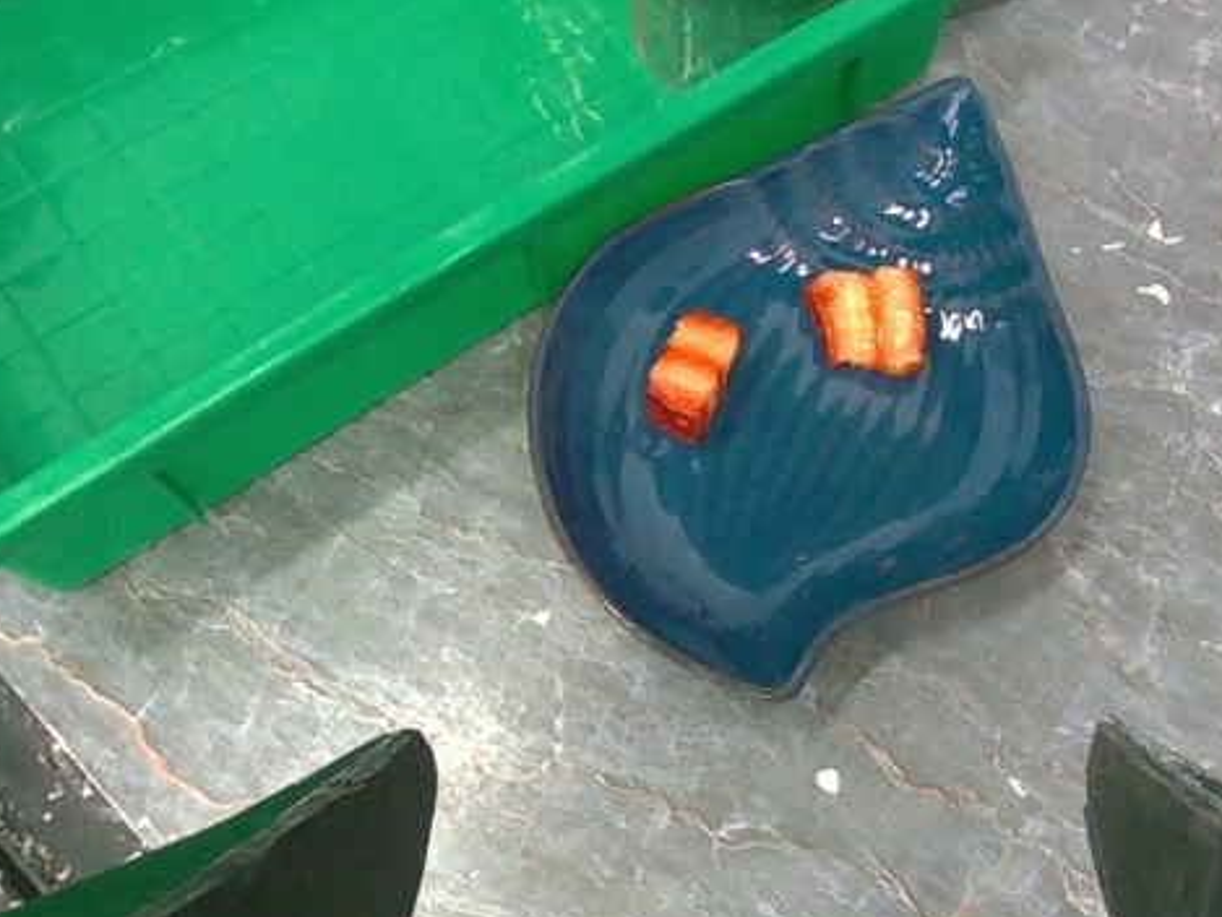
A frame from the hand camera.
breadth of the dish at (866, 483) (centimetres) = 16.7
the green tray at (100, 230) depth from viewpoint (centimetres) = 37.1
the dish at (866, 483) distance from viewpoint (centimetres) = 34.6
